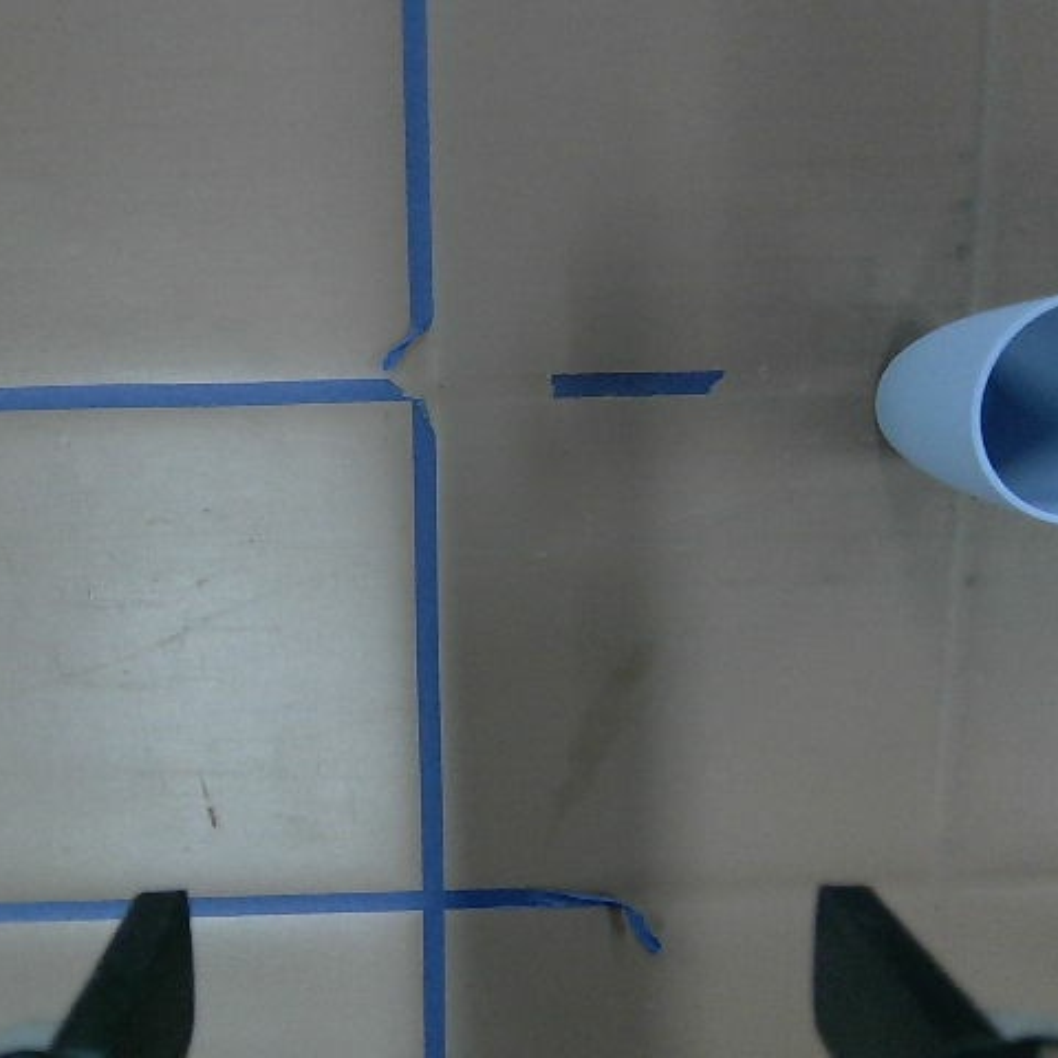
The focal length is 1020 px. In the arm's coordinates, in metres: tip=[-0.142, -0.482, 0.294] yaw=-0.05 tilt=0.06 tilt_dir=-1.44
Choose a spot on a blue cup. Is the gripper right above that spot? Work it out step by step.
Blue cup: pixel (1023, 406)
Going straight down, the gripper lands at: (450, 552)
Gap right in the image ~ 0.240 m
Gap up in the image ~ 0.064 m
Image right, in the arm's axes = (cos(yaw), sin(yaw)) = (cos(-0.05), sin(-0.05)) = (0.999, -0.050)
Image up, in the arm's axes = (-sin(yaw), cos(yaw)) = (0.050, 0.999)
Move = gap right * image right + gap up * image up = 0.240 * (0.999, -0.050) + 0.064 * (0.050, 0.999) = (0.243, 0.052) m
New position = tip + move = (-0.142, -0.482) + (0.243, 0.052) = (0.101, -0.430) m
Length of the move = sqrt(0.243**2 + 0.052**2) = 0.249 m
Lined up (within 0.02 m)? 0.249 >= 0.02, so no
